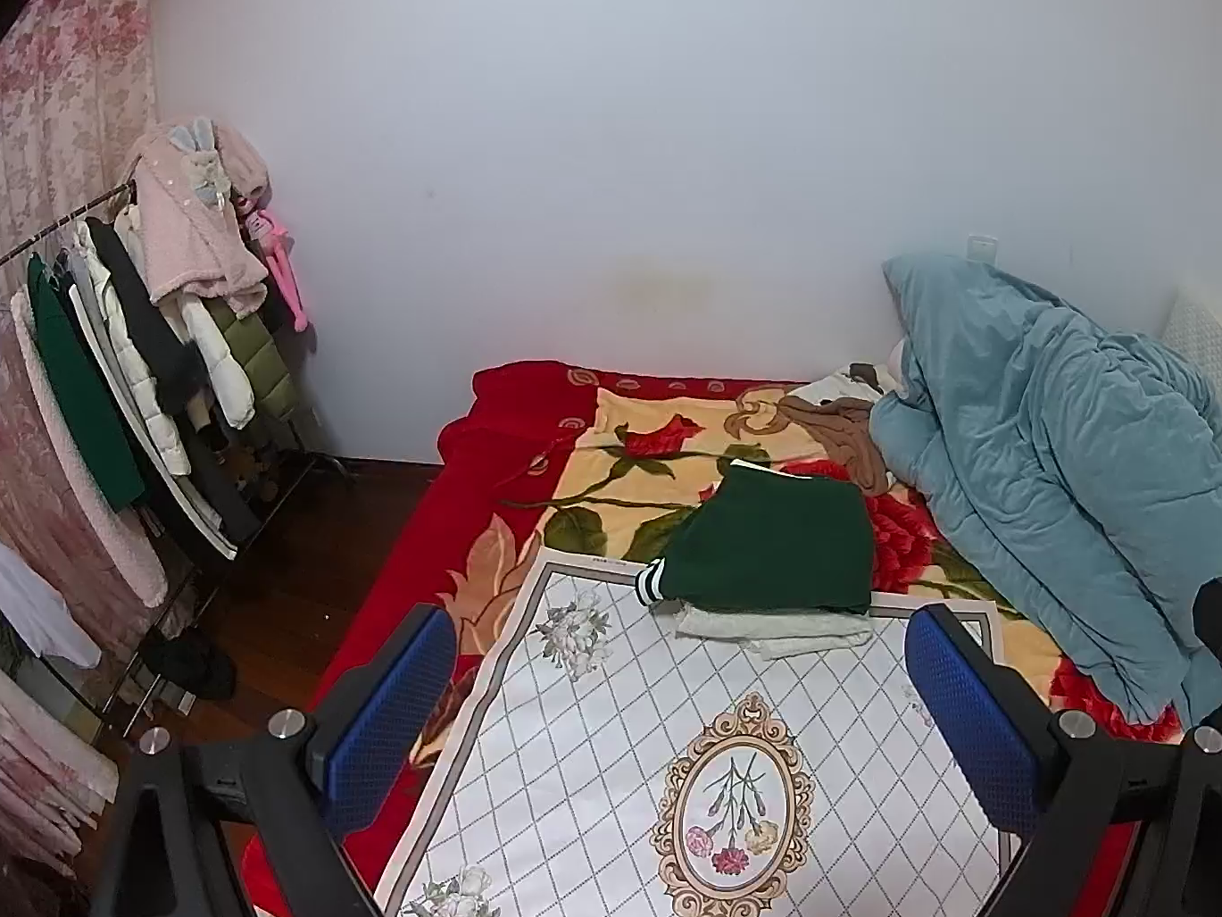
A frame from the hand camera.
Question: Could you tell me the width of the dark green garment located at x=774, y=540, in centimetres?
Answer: Approximately 29 cm.

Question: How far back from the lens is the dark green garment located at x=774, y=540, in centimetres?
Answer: Approximately 78 cm.

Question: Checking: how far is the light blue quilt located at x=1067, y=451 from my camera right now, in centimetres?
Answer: Approximately 72 cm.

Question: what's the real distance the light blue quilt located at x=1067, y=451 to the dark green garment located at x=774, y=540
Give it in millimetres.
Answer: Approximately 509 mm.

